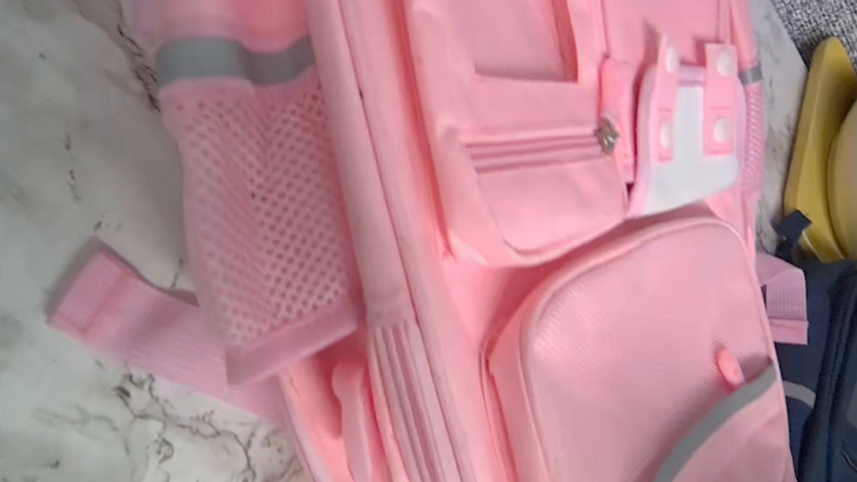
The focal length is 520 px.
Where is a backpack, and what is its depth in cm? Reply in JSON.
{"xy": [437, 1], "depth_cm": 14.2}
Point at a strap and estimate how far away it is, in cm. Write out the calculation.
Location: (779, 276)
Edge pixels: (779, 257), (787, 342)
Size in pixels = √((787 − 779)² + (342 − 257)²) = 85 px
Actual size ≈ 6.0 cm
Depth = focal length × actual size / size in pixels = 520 × 6.0 / 85 = 36.7 cm
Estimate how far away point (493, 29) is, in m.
0.172
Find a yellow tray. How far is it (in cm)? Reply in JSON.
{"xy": [830, 88], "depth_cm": 51.0}
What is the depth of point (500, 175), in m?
0.157
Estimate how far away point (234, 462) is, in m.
0.194
